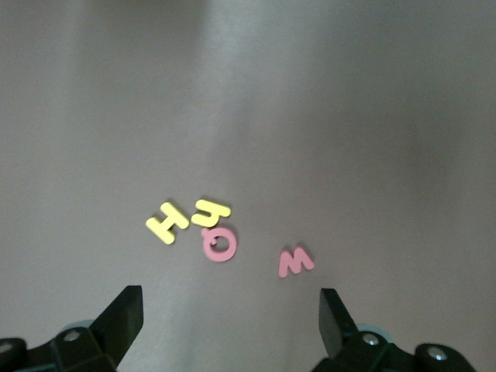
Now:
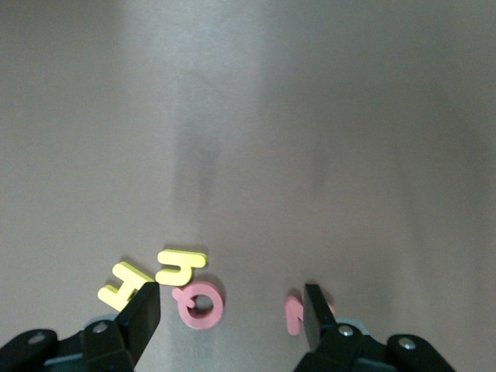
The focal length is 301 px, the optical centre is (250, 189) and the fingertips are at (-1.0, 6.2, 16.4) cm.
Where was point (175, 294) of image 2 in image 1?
[203, 233]
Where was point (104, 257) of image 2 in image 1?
[154, 197]
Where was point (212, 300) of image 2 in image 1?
[229, 241]
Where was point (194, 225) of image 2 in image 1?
[225, 187]
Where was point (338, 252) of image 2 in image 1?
[325, 224]
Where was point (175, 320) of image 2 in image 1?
[199, 252]
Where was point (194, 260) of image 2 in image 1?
[222, 210]
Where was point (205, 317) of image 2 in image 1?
[222, 253]
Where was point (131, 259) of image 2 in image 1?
[175, 202]
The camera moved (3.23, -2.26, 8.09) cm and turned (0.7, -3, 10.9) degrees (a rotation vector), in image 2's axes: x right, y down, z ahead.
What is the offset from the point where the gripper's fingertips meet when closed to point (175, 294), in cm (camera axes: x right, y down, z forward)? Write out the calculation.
Match in image 1: (203, 233)
Lens distortion: small
Corrected for the turn = (203, 233) rotated by (-0.7, 3, -10.9) degrees = (228, 243)
Disparity in x = 228 - 175 = 53 px
Pixels from centre = 228 - 250 = -22 px
Depth = (focal length * move right - pixels from centre * move ahead) / disparity = (301 * 3.23 - (-22) * 8.09) / 53 = (972.23 - (-177.98)) / 53 = 1150.21 / 53 = 21.7 cm
Right of the camera = (x - centre x) * depth / focal length = (175 - 250) * 21.7 / 301 = -5.4 cm
Down from the camera = (y - centre y) * depth / focal length = (294 - 189) * 21.7 / 301 = 7.6 cm
Offset = (right, down, depth) - fingertips = (-5.4, 7.6, 21.7) - (-1.0, 6.2, 16.4) = (-4.4, 1.4, 5.3) cm
If I closed now, would that point be between the fingertips? no
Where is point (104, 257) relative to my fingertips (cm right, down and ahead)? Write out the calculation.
Match in image 1: (154, 197)
Lens distortion: small
Corrected for the turn = (154, 197) rotated by (-0.7, 3, -10.9) degrees = (174, 217)
Disparity in x = 174 - 104 = 70 px
Pixels from centre = 174 - 250 = -76 px
Depth = (focal length * move right - pixels from centre * move ahead) / disparity = (301 * 3.23 - (-76) * 8.09) / 70 = (972.23 - (-614.84)) / 70 = 1587.07 / 70 = 22.7 cm
Right of the camera = (x - centre x) * depth / focal length = (104 - 250) * 22.7 / 301 = -11.0 cm
Down from the camera = (y - centre y) * depth / focal length = (257 - 189) * 22.7 / 301 = 5.1 cm
Offset = (right, down, depth) - fingertips = (-11.0, 5.1, 22.7) - (-1.0, 6.2, 16.4) = (-10.0, -1.1, 6.3) cm
If I closed now, would that point be between the fingertips? no
